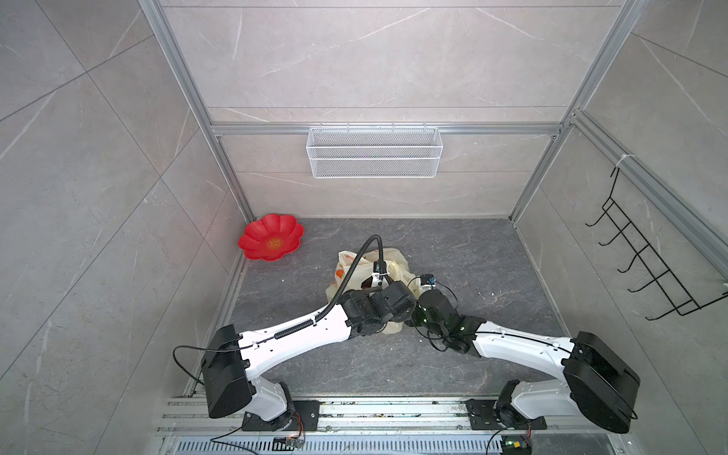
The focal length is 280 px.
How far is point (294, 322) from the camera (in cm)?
47.3
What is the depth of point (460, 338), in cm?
61.6
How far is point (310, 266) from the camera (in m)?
1.072
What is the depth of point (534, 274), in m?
1.097
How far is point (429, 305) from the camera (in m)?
0.643
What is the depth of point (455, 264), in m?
1.077
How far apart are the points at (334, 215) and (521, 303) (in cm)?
82.4
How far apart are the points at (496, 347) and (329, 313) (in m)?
0.344
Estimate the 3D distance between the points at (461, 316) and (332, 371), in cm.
42.2
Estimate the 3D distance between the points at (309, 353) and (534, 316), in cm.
75.6
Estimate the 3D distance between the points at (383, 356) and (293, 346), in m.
0.477
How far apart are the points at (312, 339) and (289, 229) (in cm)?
78.0
